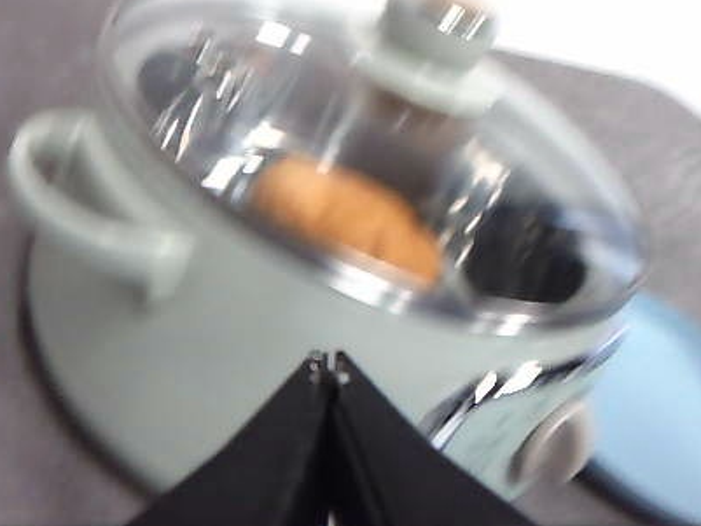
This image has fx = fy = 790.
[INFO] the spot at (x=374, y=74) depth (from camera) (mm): 300
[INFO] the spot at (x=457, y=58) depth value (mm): 297
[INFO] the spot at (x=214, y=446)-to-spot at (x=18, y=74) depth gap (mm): 247
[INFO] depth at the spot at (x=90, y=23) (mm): 619
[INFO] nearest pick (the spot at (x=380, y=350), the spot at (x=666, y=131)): spot at (x=380, y=350)
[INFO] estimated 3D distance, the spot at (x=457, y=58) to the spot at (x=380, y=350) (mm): 120
